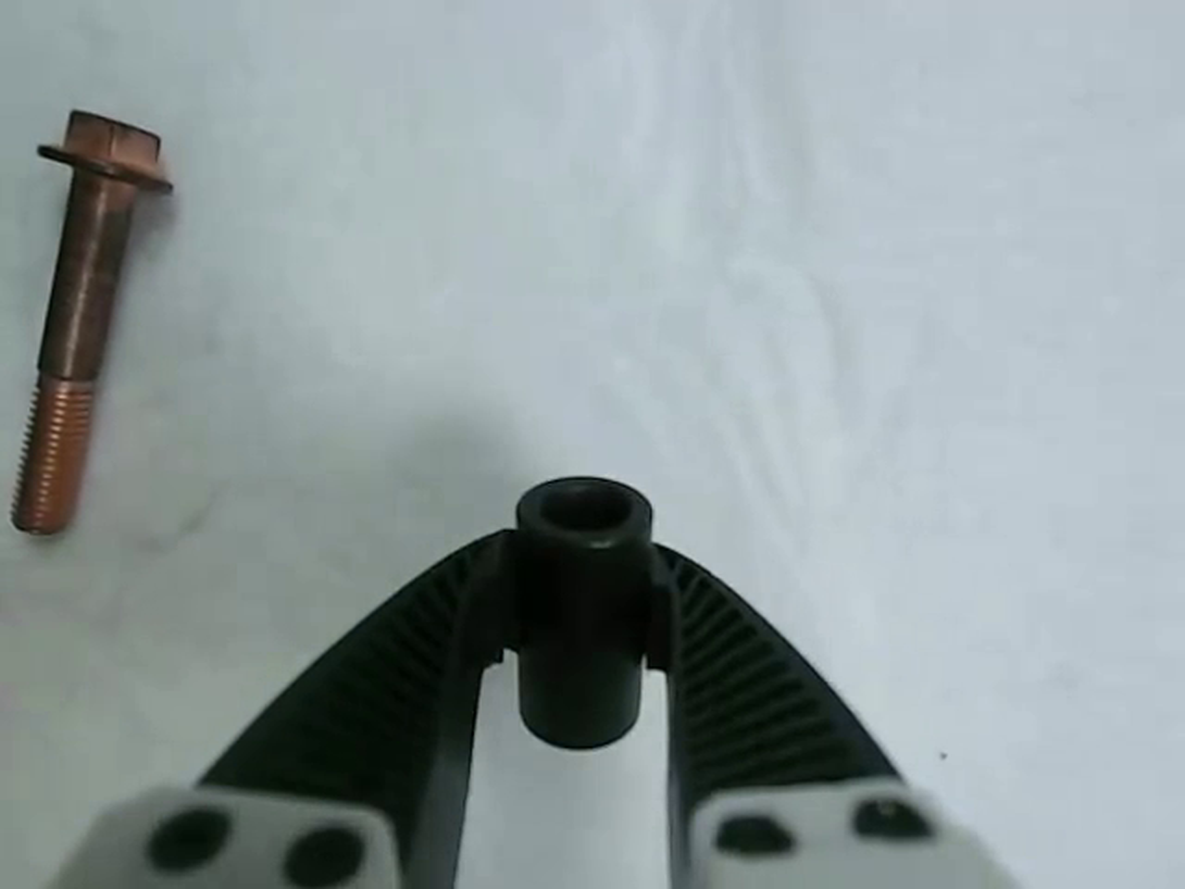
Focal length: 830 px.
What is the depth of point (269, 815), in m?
0.075
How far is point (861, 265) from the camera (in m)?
0.149
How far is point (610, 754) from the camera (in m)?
0.156
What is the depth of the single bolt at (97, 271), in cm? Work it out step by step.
Real size ≈ 6.6 cm
Edge pixels: (80, 493), (109, 118)
Apparent size = √((109 − 80)² + (493 − 118)²) = 376 px
Distance from the camera = focal length × real size / apparent size = 830 × 6.6 / 376 = 14.6 cm
